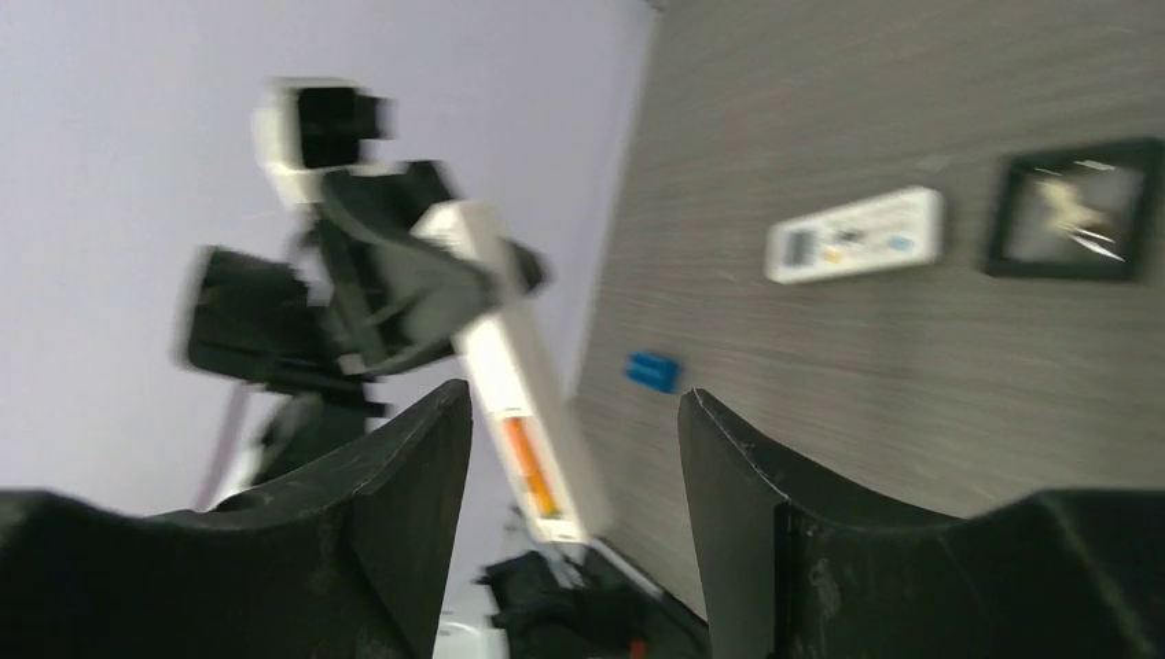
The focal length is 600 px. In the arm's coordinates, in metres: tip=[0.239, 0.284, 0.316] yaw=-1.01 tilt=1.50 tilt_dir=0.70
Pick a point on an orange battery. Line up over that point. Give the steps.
Orange battery: at (529, 468)
Spot straight below the gripper: (1135, 528)
Error right in the image ≈ -0.104 m
Error up in the image ≈ 0.015 m
Image right, in the arm's axes = (cos(yaw), sin(yaw)) = (cos(-1.01), sin(-1.01)) = (0.532, -0.847)
Image up, in the arm's axes = (-sin(yaw), cos(yaw)) = (0.847, 0.532)
Move = error right · image right + error up · image up = -0.104 · (0.532, -0.847) + 0.015 · (0.847, 0.532) = (-0.043, 0.096) m
Goal = tip + move = (0.239, 0.284) + (-0.043, 0.096) = (0.196, 0.380) m
Length of the move = √((-0.043)² + 0.096²) = 0.105 m
Lined up before the move (within 0.02 m)? 0.105 ≥ 0.02, so no
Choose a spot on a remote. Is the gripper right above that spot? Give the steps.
Remote: at (863, 236)
Spot straight below the gripper: (1135, 528)
Error right in the image ≈ -0.063 m
Error up in the image ≈ 0.204 m
Image right, in the arm's axes = (cos(yaw), sin(yaw)) = (cos(-1.01), sin(-1.01)) = (0.532, -0.847)
Image up, in the arm's axes = (-sin(yaw), cos(yaw)) = (0.847, 0.532)
Move = error right · image right + error up · image up = -0.063 · (0.532, -0.847) + 0.204 · (0.847, 0.532) = (0.139, 0.162) m
Goal = tip + move = (0.239, 0.284) + (0.139, 0.162) = (0.378, 0.446) m
Length of the move = √(0.139² + 0.162²) = 0.213 m
Lined up (within 0.02 m)? 0.213 ≥ 0.02, so no
